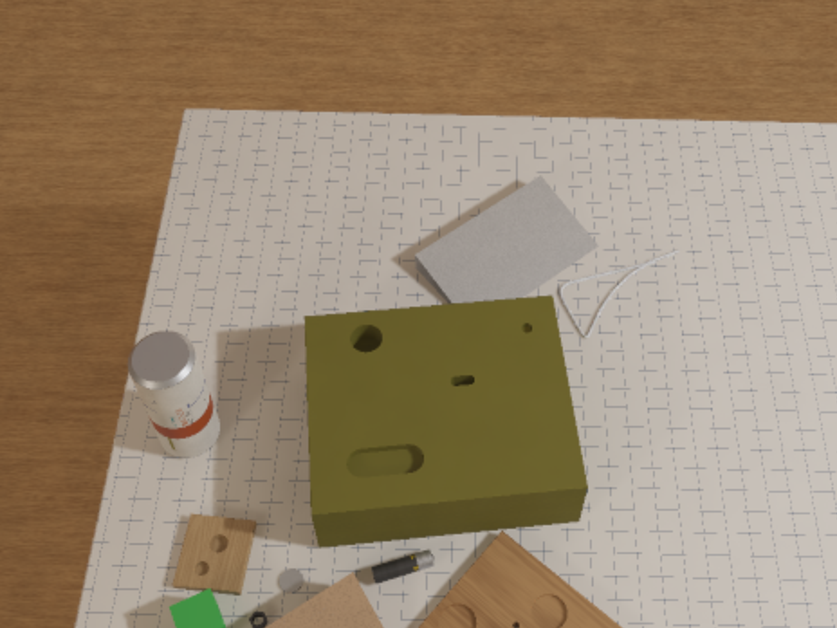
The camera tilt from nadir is 32 degrees.
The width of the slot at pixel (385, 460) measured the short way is 25 mm.
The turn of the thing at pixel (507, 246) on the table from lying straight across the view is 37 degrees.
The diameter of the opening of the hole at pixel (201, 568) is 12 mm.
